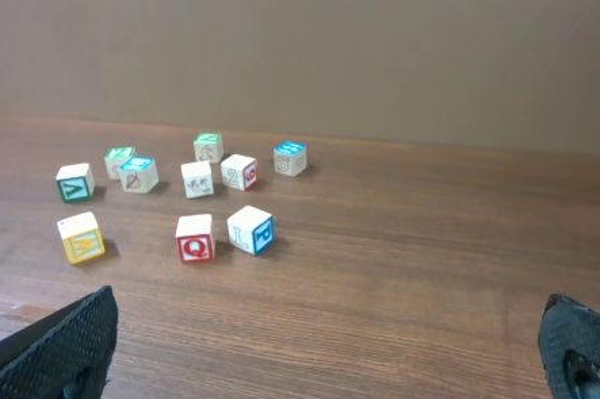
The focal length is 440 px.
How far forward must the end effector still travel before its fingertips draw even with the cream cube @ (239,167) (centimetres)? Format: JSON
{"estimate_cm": 36.6}
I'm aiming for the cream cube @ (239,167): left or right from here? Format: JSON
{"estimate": "left"}
